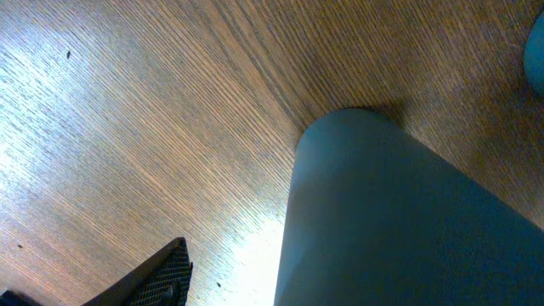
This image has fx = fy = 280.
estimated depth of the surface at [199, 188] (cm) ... 20.2
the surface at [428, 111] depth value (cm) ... 16.5
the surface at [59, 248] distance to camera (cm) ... 24.1
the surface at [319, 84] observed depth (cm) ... 16.4
